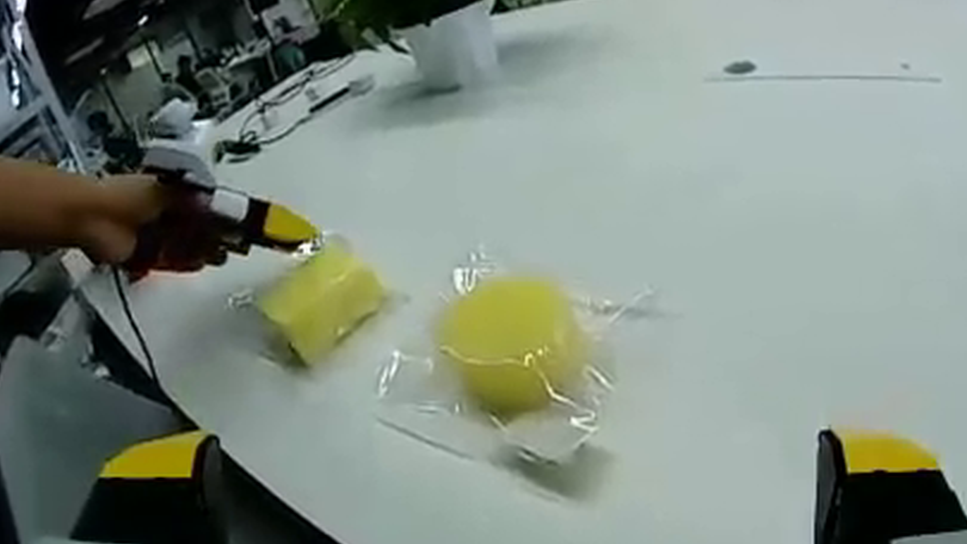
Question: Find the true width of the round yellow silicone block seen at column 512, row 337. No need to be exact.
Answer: I'd put it at 0.07 m.

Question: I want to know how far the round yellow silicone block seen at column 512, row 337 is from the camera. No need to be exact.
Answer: Looks like 0.27 m.

